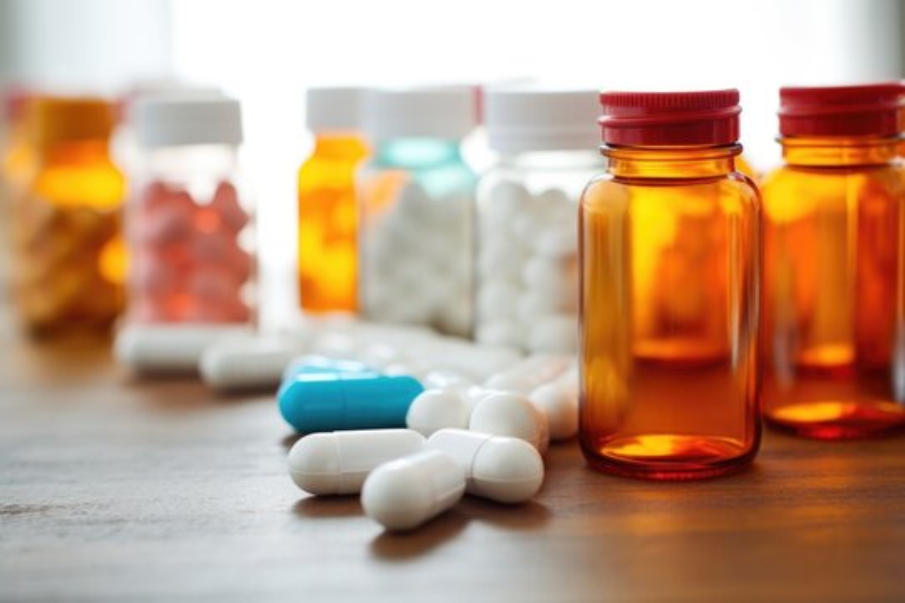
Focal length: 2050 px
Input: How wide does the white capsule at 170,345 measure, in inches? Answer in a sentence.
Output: The white capsule at 170,345 measures 0.4 in across.
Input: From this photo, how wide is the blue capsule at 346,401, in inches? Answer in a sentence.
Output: For the blue capsule at 346,401, the width is 0.4 in.
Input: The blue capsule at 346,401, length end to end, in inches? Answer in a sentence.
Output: The actual length of the blue capsule at 346,401 is close to 0.9 in.
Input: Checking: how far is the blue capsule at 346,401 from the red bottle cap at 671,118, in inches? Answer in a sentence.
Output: distance from the blue capsule at 346,401 to the red bottle cap at 671,118 is roughly 2.9 in
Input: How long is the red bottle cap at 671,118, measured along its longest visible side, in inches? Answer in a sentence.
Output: The true length of the red bottle cap at 671,118, not its pixel size, is 0.8 in.
